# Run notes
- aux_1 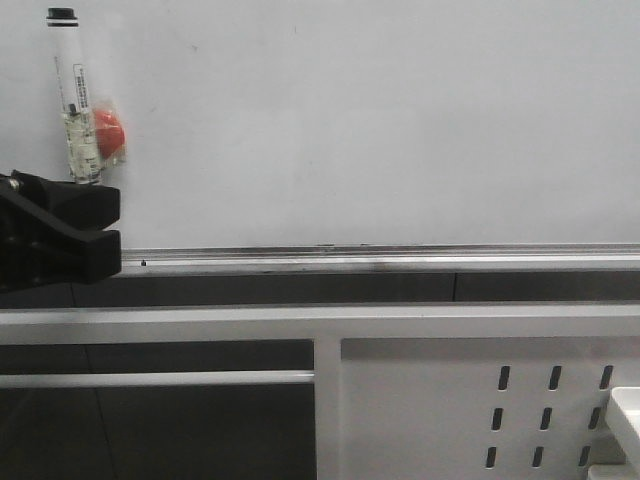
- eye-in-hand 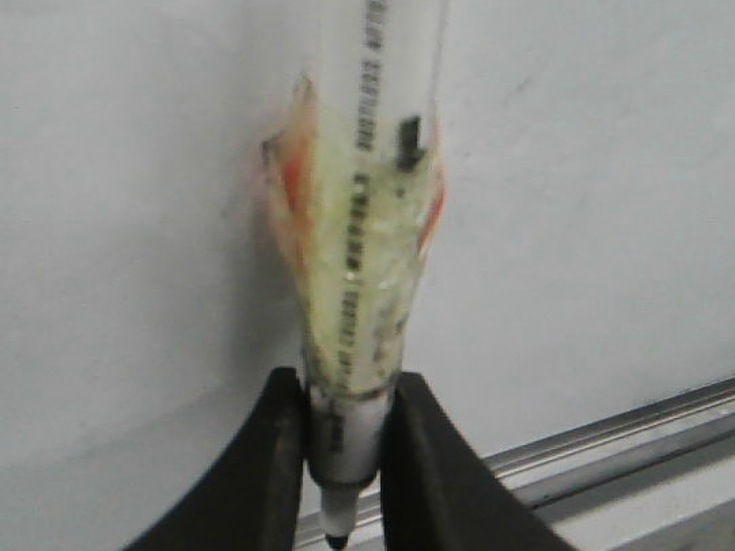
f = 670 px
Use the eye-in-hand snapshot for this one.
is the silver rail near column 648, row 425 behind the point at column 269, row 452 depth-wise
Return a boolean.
True
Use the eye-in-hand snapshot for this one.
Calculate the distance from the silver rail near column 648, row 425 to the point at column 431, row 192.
~5.2 inches
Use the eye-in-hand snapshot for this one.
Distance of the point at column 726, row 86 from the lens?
Roughly 5.0 inches from the viewpoint.
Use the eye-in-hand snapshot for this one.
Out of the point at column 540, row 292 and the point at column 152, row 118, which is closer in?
The nearer one is the point at column 152, row 118.
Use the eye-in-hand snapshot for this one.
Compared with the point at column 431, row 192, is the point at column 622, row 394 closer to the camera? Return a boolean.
False
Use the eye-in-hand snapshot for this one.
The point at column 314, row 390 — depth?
About 3.8 inches.
